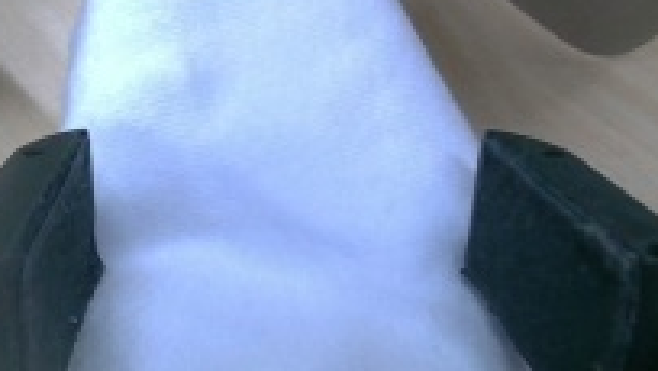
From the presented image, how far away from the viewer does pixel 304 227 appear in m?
0.095

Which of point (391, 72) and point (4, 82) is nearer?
point (391, 72)

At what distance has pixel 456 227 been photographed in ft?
0.325

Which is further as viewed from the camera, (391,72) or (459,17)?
(459,17)

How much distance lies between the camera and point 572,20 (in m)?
0.145

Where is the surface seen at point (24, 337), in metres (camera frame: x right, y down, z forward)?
(-0.029, 0.014, 0.064)

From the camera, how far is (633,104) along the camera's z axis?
15.1 cm

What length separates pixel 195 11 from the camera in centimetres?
10.2

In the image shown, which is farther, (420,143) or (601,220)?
(420,143)

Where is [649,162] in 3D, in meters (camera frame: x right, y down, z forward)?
(0.062, -0.005, 0.147)

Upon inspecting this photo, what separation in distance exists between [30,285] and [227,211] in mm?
33

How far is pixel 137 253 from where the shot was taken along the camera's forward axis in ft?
0.290

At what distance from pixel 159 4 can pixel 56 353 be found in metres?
0.053

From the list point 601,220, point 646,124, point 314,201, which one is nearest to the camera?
point 601,220

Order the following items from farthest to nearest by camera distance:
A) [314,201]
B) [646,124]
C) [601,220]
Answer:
[646,124] > [314,201] > [601,220]

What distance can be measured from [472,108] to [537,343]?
7.5 centimetres

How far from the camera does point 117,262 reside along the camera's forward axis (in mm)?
88

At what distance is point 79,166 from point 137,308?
19mm

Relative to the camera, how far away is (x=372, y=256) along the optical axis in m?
0.095

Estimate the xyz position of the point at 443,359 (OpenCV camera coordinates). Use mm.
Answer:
(13, 21, 89)

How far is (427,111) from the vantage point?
0.103 meters

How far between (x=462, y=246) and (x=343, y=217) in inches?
0.65
